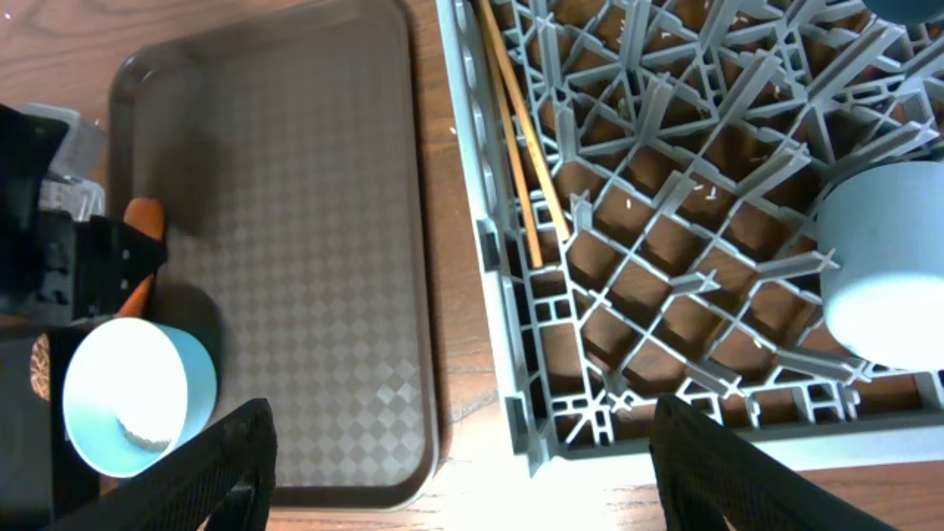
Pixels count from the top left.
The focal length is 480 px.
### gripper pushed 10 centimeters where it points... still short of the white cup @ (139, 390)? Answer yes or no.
Yes.

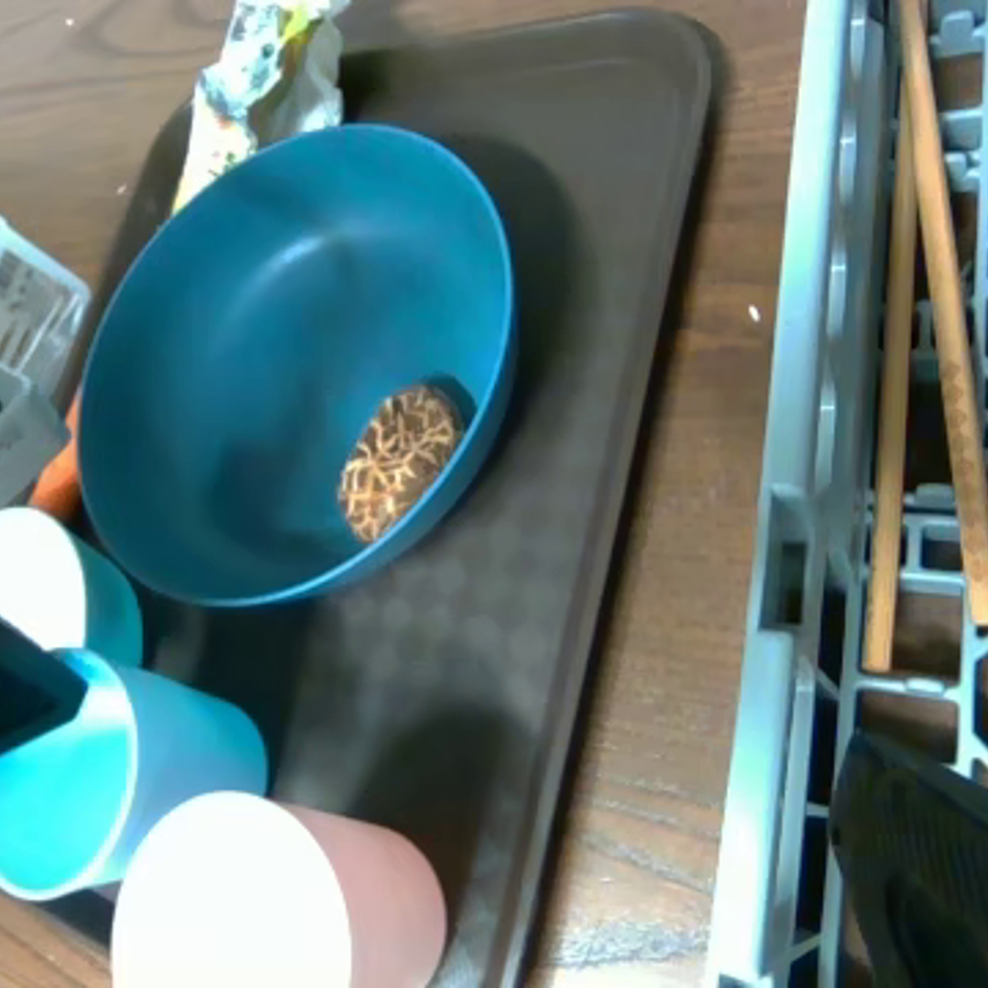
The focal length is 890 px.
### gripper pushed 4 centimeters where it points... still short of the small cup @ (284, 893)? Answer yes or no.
Yes.

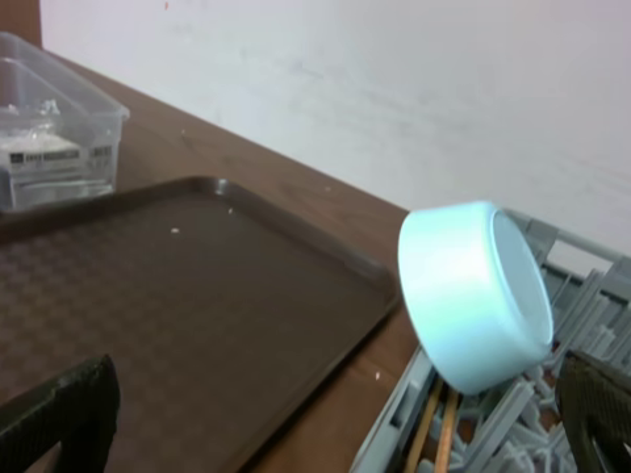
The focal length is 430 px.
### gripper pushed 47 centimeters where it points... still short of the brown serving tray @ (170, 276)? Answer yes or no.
No.

